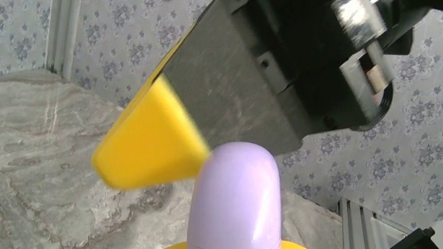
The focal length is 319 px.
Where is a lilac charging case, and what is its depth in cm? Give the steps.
Location: (232, 231)
Opposite edges: (187, 239), (281, 239)
Apparent span = 281 - 187 = 94 px
Actual span ~ 2.1 cm
Distance from the camera = focal length * actual span / apparent span = 319 * 2.1 / 94 = 7.1 cm
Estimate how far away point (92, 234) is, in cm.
37.7
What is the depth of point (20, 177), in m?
0.411
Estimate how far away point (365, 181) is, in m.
0.659
